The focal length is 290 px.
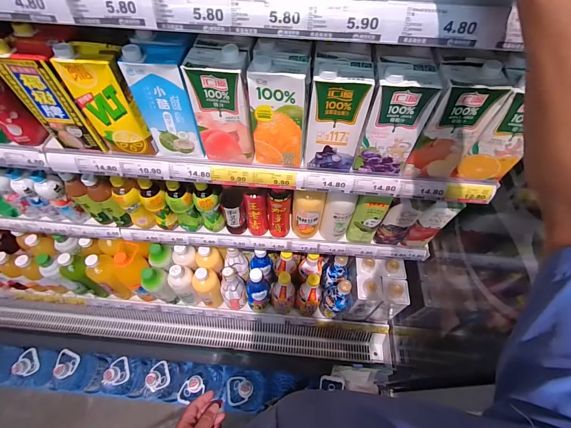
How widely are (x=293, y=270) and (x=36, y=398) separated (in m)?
1.225

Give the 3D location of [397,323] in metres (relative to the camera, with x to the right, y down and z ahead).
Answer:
(0.410, 0.400, 1.046)

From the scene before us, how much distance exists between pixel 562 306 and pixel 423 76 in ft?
1.109

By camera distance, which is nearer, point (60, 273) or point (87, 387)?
point (60, 273)

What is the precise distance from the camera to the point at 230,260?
38.21 inches

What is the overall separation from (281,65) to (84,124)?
376 millimetres

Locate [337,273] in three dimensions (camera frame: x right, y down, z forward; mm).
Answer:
(182, 207, 994)

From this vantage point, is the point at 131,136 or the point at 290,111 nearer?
the point at 290,111

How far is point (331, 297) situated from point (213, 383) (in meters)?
0.653

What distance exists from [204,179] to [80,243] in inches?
27.26

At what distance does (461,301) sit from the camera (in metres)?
0.862

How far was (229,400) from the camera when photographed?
3.353ft

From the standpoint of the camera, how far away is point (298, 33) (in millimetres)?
347

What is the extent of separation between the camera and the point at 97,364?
115.1 cm

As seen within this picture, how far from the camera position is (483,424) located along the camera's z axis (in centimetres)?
22.2

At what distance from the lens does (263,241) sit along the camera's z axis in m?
0.846

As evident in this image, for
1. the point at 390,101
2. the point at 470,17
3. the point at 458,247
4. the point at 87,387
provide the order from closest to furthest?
the point at 470,17 < the point at 390,101 < the point at 458,247 < the point at 87,387

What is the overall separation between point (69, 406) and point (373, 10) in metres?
1.744

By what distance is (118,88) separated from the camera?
46.6 cm

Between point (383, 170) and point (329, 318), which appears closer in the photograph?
point (383, 170)

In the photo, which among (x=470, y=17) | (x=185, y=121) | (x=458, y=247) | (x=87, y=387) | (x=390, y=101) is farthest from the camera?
(x=87, y=387)

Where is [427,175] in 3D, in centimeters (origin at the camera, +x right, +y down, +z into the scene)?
(27.5, -7.5, 55.2)

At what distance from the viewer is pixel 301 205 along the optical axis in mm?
714
